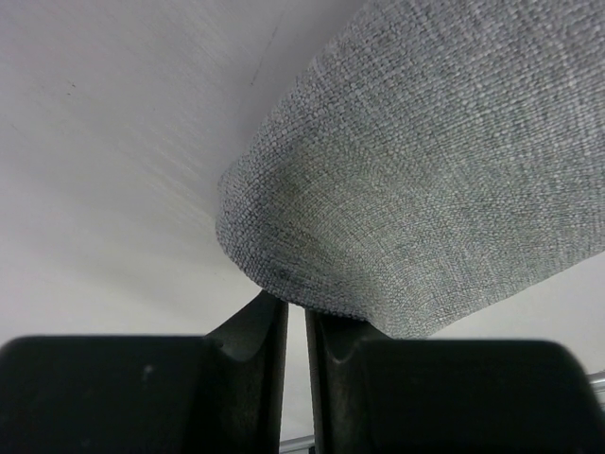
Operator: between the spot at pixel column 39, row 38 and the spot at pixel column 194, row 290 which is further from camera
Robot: The spot at pixel column 194, row 290
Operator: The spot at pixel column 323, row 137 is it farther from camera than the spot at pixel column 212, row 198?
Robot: No
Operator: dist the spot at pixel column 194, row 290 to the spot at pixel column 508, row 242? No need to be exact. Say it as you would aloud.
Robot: Twelve centimetres
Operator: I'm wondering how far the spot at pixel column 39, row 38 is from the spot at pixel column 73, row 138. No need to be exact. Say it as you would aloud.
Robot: Three centimetres
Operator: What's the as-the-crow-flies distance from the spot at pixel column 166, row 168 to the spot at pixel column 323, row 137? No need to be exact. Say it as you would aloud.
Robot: Five centimetres
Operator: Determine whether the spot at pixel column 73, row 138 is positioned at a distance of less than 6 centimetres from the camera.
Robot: No
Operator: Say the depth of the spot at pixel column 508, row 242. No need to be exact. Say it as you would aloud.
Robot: Eleven centimetres
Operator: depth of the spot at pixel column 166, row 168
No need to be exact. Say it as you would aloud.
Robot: Eleven centimetres
